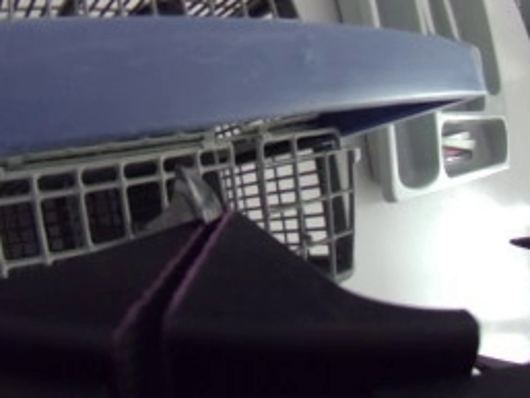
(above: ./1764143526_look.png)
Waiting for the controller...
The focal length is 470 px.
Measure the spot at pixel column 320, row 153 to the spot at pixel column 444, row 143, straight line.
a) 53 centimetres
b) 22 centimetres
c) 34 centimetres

c

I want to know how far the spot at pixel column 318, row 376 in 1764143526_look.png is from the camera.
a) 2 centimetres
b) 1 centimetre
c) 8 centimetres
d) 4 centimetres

d

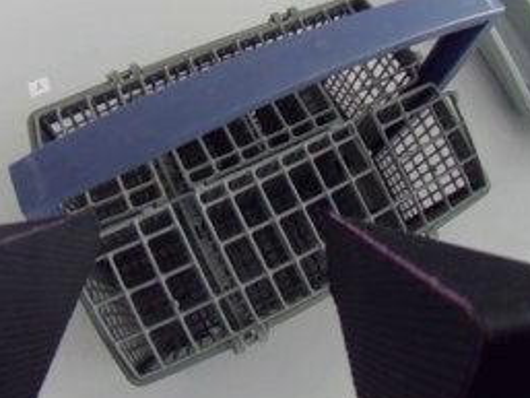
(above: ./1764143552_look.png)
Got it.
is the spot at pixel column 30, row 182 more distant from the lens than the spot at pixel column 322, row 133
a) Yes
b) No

b

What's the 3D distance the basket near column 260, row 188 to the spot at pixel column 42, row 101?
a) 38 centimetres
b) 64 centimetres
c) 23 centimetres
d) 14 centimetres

c

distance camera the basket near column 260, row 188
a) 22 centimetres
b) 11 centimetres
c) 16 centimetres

a

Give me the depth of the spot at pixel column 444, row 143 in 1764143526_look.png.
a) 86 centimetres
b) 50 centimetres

b

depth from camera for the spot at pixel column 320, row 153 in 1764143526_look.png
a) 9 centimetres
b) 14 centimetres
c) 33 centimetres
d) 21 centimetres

d

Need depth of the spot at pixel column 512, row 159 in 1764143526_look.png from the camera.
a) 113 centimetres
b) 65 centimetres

b

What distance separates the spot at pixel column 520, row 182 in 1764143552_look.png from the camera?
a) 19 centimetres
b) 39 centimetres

b

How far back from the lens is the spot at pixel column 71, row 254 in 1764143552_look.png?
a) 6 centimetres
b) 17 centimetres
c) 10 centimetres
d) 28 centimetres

c

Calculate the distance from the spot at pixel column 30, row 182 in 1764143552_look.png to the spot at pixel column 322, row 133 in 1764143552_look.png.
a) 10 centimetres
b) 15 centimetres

b

